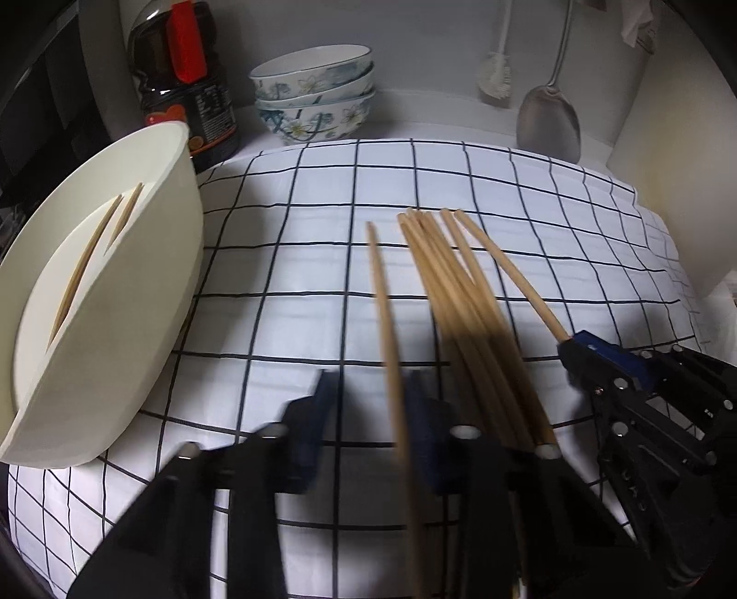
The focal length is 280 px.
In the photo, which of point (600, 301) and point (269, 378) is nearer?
point (269, 378)

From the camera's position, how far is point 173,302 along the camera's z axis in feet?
0.382

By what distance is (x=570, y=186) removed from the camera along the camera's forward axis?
209 millimetres

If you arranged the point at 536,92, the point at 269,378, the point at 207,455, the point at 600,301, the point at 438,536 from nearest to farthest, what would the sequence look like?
the point at 207,455 → the point at 438,536 → the point at 269,378 → the point at 600,301 → the point at 536,92

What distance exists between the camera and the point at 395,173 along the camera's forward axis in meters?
0.202

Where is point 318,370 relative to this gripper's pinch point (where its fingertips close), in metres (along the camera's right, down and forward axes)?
(-0.024, -0.005, 0.001)

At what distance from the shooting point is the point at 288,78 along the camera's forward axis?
6.29 inches

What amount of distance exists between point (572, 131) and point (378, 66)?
23.4cm

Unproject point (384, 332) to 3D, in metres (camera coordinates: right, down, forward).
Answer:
(0.008, 0.012, 0.142)

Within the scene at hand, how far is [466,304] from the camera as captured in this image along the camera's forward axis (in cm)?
14.5

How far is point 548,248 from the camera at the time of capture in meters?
0.180

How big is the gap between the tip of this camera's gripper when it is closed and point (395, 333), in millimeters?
28

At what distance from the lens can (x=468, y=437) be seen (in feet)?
0.238

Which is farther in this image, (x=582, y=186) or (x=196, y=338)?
(x=582, y=186)

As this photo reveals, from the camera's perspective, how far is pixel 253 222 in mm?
184

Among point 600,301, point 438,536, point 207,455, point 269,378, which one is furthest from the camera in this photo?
point 600,301

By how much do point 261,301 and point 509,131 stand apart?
36.5 cm

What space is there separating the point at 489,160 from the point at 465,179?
0.126 ft

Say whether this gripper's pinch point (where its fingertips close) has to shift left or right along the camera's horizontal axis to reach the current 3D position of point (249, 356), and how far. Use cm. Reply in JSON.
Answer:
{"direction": "left", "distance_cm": 6.0}

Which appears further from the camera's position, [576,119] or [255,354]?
[576,119]

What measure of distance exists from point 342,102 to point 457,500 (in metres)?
0.280

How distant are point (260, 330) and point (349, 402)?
0.060 metres

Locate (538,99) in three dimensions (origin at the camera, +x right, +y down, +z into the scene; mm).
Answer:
(177, -218, 195)

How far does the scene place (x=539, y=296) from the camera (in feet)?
0.510

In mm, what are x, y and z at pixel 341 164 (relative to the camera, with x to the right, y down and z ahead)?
(-22, -114, 204)

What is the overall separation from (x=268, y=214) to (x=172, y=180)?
9.4cm

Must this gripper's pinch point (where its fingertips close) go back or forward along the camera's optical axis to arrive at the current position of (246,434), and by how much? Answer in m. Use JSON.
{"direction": "back", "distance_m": 0.018}
